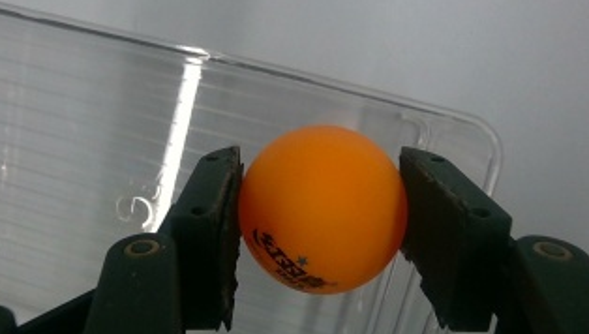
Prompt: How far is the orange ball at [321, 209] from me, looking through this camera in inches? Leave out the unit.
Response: 3.0

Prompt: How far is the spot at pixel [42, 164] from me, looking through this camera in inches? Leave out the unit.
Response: 8.2

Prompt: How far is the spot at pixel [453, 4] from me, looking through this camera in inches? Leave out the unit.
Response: 6.8

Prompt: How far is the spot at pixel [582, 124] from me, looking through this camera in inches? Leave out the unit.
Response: 6.9

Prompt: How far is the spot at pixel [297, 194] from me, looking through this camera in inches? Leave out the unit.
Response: 3.0

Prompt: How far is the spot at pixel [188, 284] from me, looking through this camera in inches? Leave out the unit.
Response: 2.8

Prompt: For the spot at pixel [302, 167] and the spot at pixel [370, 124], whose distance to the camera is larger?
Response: spot at pixel [370, 124]

